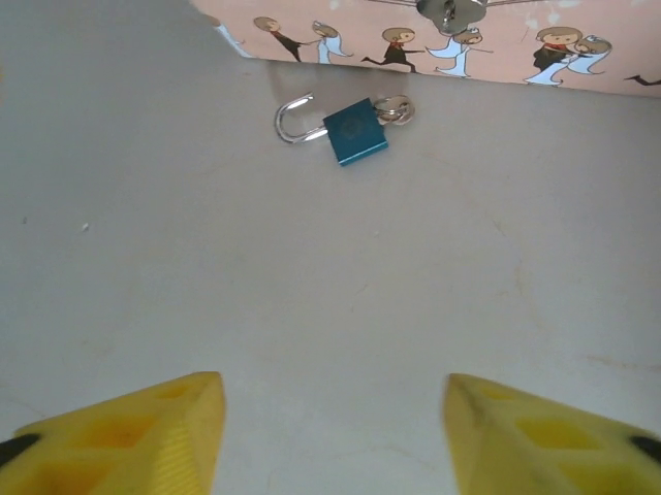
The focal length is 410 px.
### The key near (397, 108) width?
About 0.017 meters.

